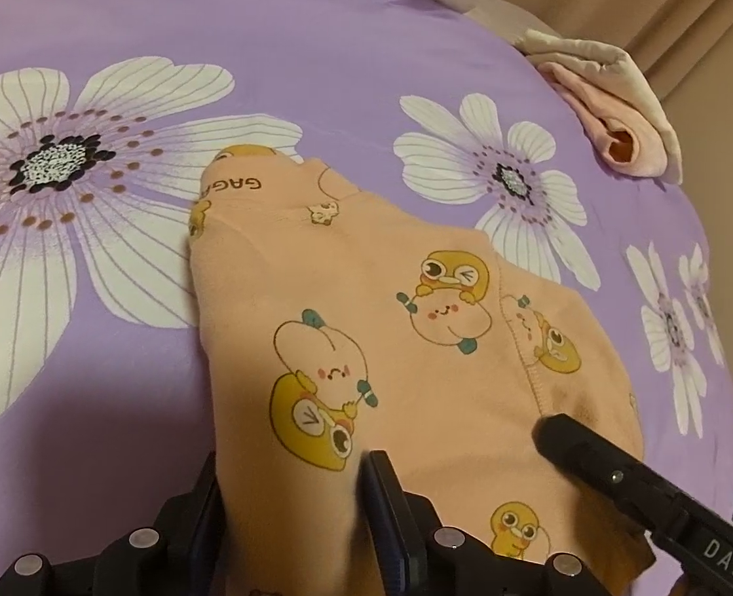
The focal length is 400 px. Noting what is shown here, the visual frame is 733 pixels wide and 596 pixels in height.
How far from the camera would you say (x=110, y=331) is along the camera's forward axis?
119mm

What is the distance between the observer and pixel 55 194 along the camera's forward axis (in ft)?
0.45

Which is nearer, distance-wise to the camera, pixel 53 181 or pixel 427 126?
pixel 53 181

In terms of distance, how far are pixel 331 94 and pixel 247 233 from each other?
0.19 meters

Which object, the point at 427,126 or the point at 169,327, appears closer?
the point at 169,327

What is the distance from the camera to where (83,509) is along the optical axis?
85 millimetres

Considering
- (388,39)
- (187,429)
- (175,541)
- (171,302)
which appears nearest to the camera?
(175,541)

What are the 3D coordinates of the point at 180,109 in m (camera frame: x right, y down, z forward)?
(-0.100, -0.113, 0.197)

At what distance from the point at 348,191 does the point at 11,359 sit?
0.473 ft

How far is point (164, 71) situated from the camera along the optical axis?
0.21 m

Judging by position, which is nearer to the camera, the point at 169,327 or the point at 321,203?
the point at 169,327

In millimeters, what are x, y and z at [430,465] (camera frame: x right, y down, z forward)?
(22, 54, 124)

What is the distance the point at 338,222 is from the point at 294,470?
3.80 inches

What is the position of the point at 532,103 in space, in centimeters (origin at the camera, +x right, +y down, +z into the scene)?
(20.4, -23.8, 41.9)

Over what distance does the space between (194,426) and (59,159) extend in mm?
147

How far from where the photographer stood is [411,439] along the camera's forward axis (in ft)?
0.41

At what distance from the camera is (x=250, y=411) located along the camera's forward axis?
0.10m

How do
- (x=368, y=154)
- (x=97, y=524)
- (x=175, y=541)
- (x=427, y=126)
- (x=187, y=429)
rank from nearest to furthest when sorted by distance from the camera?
1. (x=175, y=541)
2. (x=97, y=524)
3. (x=187, y=429)
4. (x=368, y=154)
5. (x=427, y=126)

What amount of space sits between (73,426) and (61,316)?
4.1 cm

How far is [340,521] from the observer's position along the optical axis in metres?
0.09

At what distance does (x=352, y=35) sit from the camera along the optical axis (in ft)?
1.08

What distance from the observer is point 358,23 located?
337 millimetres

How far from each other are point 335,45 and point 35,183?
28.0 cm
